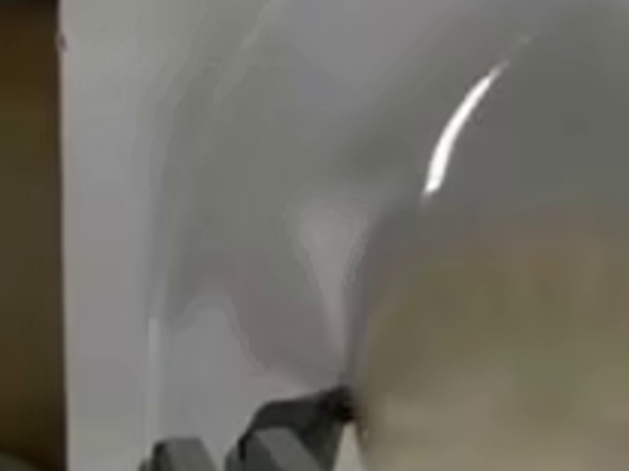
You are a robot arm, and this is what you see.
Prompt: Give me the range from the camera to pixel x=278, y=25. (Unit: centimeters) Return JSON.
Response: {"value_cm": 21.7}

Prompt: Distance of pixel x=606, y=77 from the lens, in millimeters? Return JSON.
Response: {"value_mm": 224}

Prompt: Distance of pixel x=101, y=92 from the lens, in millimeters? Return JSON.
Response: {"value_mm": 253}

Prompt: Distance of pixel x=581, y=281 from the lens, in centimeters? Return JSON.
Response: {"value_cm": 22.3}

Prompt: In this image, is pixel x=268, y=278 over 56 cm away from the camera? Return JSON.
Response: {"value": false}

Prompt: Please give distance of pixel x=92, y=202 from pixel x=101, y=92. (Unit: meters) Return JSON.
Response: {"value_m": 0.027}

